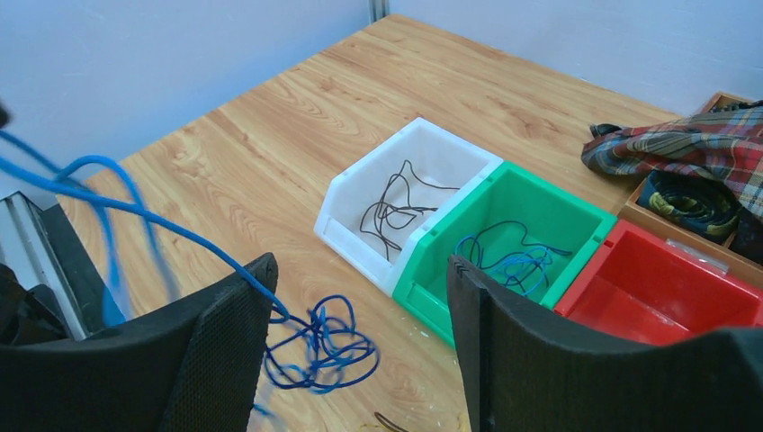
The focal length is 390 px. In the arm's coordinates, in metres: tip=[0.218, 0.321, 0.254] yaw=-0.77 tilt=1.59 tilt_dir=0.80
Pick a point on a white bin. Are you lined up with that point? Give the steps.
White bin: at (452, 164)
Spot straight below the gripper: (393, 424)
Gap right in the picture ~ 0.078 m
Gap up in the picture ~ 0.267 m
Picture right, in the arm's axes = (cos(yaw), sin(yaw)) = (cos(-0.77), sin(-0.77)) = (0.718, -0.696)
Picture up, in the arm's axes = (-sin(yaw), cos(yaw)) = (0.696, 0.718)
Move = gap right * picture right + gap up * picture up = 0.078 * (0.718, -0.696) + 0.267 * (0.696, 0.718) = (0.242, 0.137) m
Target = tip + move = (0.218, 0.321) + (0.242, 0.137) = (0.460, 0.458) m
Distance to move = sqrt(0.242**2 + 0.137**2) = 0.278 m
Lined up (within 0.02 m)? 0.278 >= 0.02, so no
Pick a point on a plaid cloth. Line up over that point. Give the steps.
Plaid cloth: at (705, 146)
Spot straight below the gripper: (393, 424)
Gap right in the picture ~ 0.292 m
Gap up in the picture ~ 0.193 m
Picture right, in the arm's axes = (cos(yaw), sin(yaw)) = (cos(-0.77), sin(-0.77)) = (0.718, -0.696)
Picture up, in the arm's axes = (-sin(yaw), cos(yaw)) = (0.696, 0.718)
Move = gap right * picture right + gap up * picture up = 0.292 * (0.718, -0.696) + 0.193 * (0.696, 0.718) = (0.344, -0.065) m
Target = tip + move = (0.218, 0.321) + (0.344, -0.065) = (0.562, 0.256) m
Distance to move = sqrt(0.344**2 + (-0.065)**2) = 0.350 m
Lined up before moving (within 0.02 m)? 0.350 >= 0.02, so no
